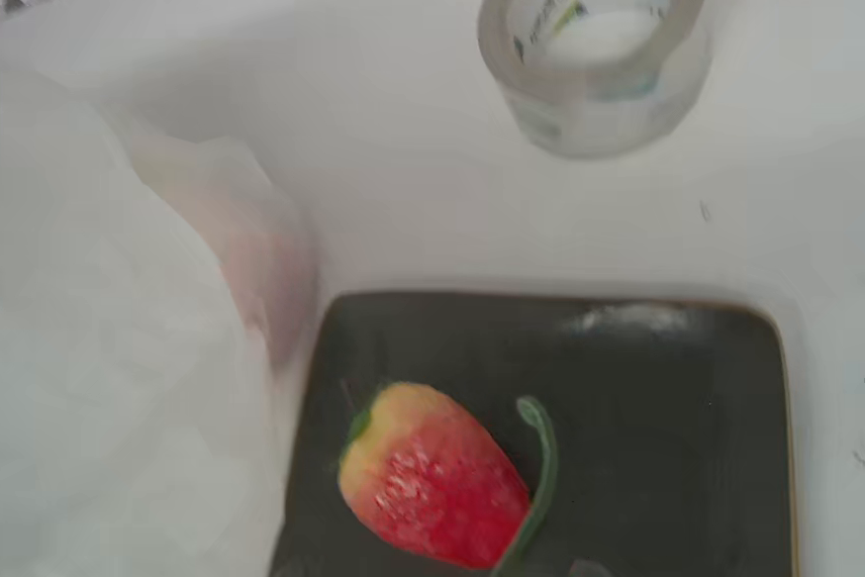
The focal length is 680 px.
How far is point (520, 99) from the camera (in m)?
0.303
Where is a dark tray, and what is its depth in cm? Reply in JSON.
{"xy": [658, 379], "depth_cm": 25.5}
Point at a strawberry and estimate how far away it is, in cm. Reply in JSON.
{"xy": [429, 484], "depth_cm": 24.5}
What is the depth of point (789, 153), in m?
0.282
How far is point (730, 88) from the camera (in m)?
0.305
